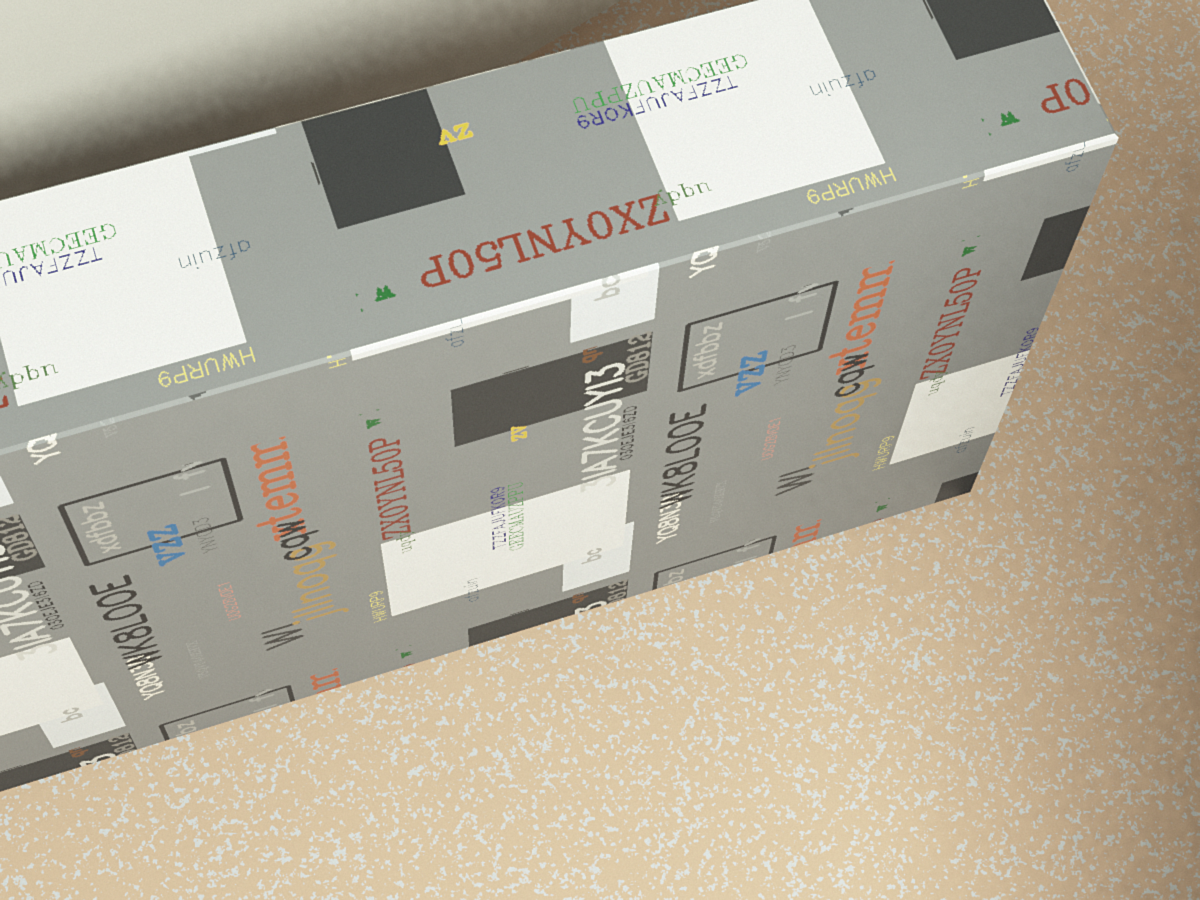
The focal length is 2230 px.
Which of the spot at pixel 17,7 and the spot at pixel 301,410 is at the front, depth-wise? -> spot at pixel 301,410
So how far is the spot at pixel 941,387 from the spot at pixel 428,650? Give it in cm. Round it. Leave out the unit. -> 15
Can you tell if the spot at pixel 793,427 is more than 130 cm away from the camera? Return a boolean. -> false
